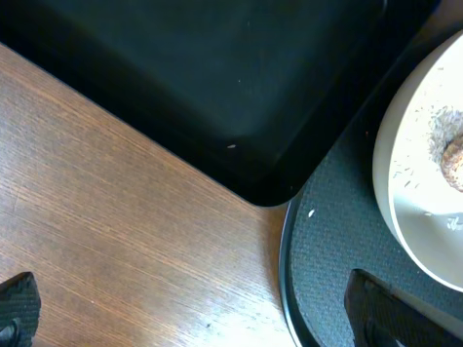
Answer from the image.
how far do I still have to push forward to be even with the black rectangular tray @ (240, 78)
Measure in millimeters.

approx. 167 millimeters

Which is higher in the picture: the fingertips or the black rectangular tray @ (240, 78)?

the black rectangular tray @ (240, 78)

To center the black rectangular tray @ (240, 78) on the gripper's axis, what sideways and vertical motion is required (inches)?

right: 1.3 inches / up: 1.4 inches

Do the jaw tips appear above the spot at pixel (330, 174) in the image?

no

